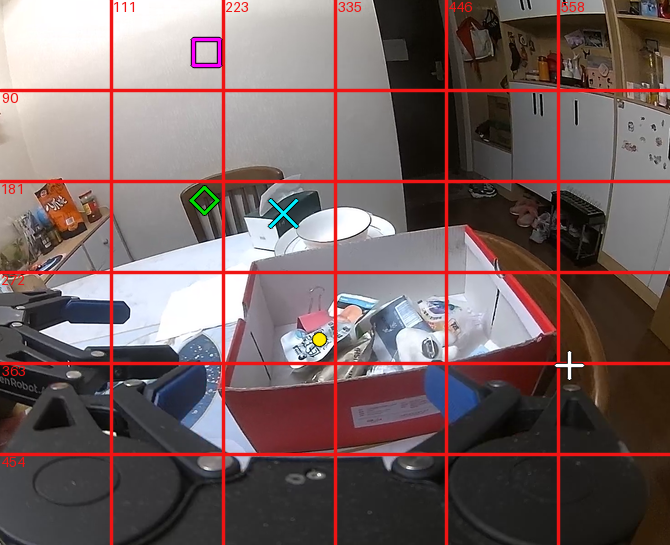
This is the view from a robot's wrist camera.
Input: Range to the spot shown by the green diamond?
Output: About 134.9 cm.
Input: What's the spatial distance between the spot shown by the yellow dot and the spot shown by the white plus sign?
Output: It comes to 31.0 cm.
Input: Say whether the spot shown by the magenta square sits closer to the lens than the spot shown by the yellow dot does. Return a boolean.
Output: False
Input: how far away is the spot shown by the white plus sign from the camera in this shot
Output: It's roughly 33.5 cm from the lens.
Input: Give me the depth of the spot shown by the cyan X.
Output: Approximately 65.2 cm.
